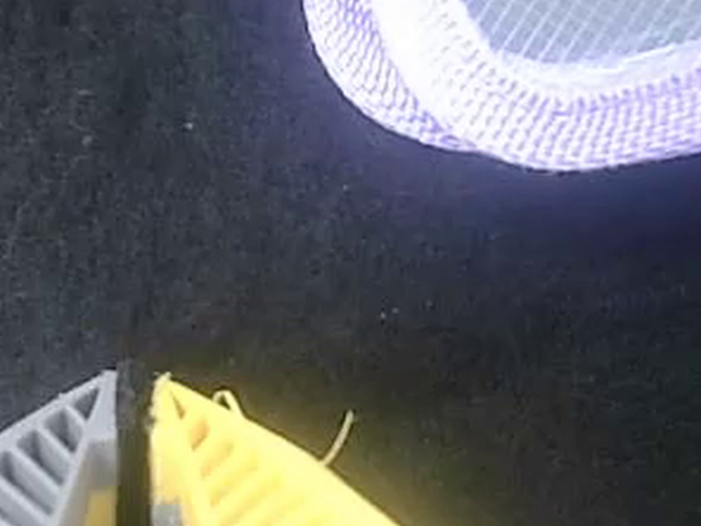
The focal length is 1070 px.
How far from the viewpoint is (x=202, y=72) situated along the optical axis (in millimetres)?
137

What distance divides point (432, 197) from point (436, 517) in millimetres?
39

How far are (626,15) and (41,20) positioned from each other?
0.073m

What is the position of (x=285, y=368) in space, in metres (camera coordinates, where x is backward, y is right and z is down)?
(-0.134, -0.008, 0.013)

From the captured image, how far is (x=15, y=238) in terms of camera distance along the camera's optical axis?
0.131m

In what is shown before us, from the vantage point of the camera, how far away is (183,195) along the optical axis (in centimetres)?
13.6

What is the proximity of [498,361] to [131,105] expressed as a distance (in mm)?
57

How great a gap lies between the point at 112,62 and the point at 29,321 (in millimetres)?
35

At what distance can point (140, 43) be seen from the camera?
0.448ft

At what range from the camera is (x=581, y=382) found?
0.139 metres

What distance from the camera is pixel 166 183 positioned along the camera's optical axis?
0.136 meters

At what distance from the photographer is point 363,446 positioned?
0.134m

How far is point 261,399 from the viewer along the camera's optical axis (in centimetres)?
13.3

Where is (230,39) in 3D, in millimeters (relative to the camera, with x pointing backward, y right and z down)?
(-137, -15, -29)

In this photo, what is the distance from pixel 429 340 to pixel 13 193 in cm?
5.6

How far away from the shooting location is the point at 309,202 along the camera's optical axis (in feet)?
0.450

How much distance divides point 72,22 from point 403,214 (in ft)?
0.162

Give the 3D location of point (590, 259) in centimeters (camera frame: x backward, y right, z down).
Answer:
(-14.0, 3.0, -0.1)
